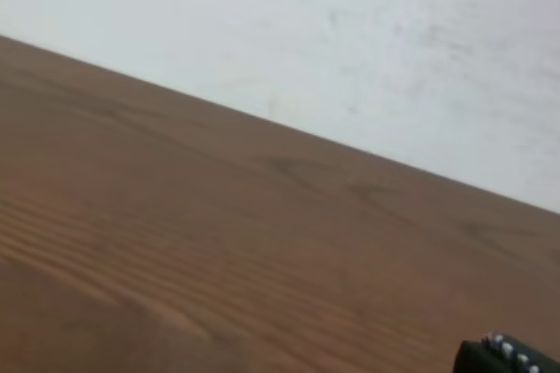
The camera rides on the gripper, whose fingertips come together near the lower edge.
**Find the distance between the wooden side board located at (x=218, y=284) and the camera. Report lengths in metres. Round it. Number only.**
0.37

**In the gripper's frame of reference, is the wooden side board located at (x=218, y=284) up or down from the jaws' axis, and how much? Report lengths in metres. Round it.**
0.16 down

